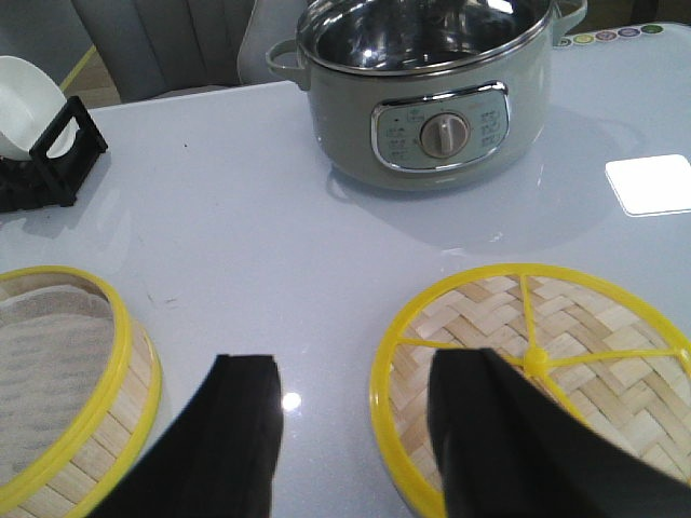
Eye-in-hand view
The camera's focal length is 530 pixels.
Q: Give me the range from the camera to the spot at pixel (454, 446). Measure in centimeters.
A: 8.6 centimeters
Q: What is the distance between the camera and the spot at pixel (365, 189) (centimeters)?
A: 56.6 centimeters
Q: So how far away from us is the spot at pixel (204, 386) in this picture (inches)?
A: 3.8 inches
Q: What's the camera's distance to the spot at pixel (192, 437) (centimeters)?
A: 8.3 centimeters
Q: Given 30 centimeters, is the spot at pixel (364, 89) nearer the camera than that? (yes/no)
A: no
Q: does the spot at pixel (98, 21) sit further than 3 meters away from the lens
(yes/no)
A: no
